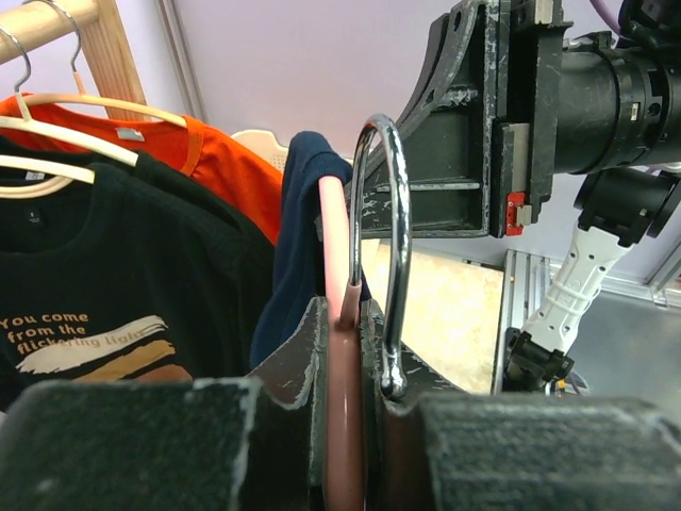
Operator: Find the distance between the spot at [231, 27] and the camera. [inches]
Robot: About 30.7 inches from the camera.
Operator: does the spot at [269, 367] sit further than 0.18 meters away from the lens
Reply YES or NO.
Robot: NO
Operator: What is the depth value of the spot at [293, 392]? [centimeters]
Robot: The depth is 7.0 centimeters.
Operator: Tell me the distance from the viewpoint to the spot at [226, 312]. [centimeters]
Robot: The depth is 39.1 centimeters.
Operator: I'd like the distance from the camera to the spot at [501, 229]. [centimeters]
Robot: It's 18.4 centimeters away.
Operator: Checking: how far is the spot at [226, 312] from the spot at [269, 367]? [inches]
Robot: The distance is about 12.7 inches.
